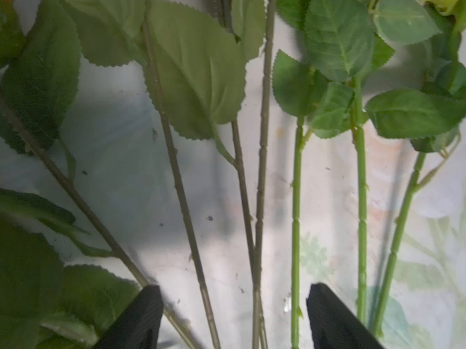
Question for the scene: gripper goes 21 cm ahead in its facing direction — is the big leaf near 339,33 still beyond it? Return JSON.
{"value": false}
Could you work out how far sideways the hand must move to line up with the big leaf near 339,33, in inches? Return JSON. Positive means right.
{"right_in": 2.6}
